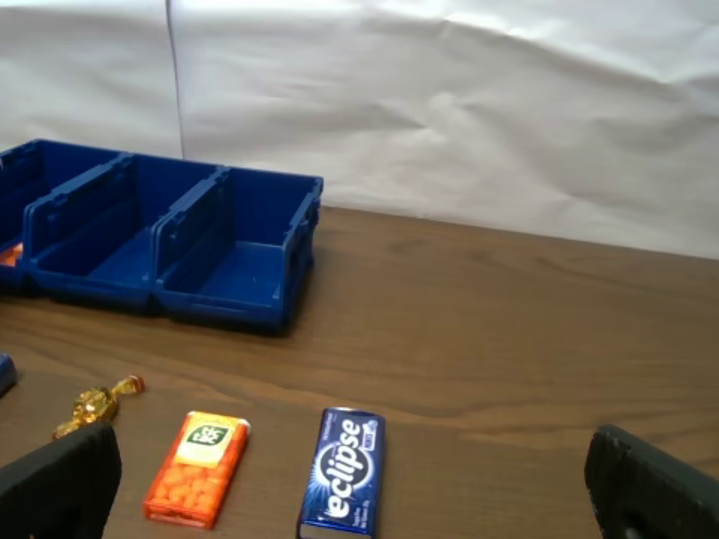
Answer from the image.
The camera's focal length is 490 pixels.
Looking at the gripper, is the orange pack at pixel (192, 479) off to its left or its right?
Should be left.
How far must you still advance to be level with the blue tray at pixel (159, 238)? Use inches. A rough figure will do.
Roughly 10 inches ahead of the tips.
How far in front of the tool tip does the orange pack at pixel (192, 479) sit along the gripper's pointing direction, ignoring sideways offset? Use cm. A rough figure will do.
The orange pack at pixel (192, 479): 10 centimetres.
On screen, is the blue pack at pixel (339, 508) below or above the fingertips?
In the photo, the blue pack at pixel (339, 508) is below the fingertips.
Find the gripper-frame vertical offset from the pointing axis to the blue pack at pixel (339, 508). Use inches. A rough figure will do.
The gripper should go 6 inches down.
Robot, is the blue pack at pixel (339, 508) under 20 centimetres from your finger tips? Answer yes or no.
Yes
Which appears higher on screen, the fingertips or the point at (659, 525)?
In the frame, the fingertips appear higher than the point at (659, 525).
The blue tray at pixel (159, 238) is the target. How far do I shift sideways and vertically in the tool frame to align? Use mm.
It's 151 millimetres left and 74 millimetres down in the gripper's frame.
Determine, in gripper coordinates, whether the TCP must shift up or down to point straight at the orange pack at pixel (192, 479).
Move down.
